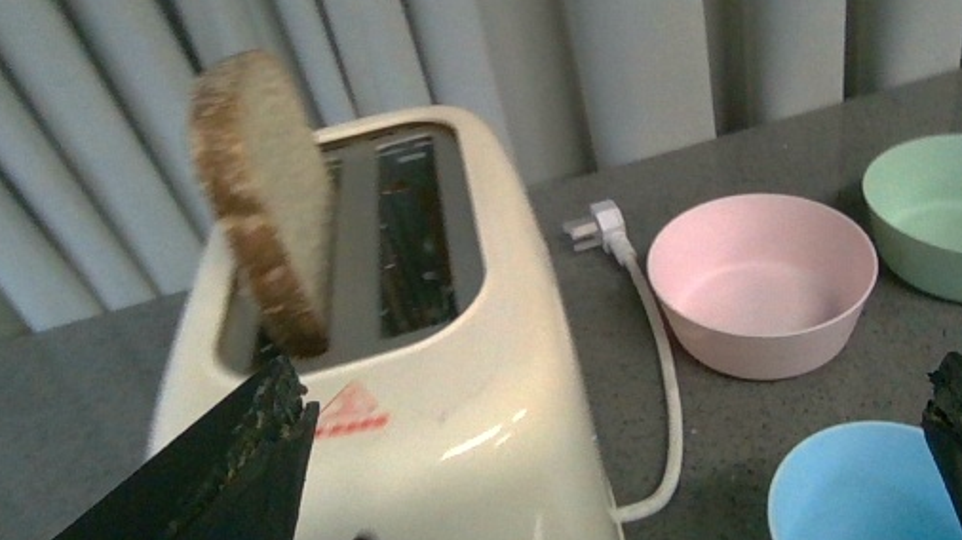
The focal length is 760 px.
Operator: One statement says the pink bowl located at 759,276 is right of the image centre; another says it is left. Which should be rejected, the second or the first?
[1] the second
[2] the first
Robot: 1
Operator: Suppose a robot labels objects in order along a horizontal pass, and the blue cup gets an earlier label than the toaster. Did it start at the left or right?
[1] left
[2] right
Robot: 2
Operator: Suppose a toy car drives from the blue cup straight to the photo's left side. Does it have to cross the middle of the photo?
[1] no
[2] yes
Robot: 2
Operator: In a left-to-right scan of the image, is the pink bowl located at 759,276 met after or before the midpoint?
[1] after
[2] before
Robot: 1
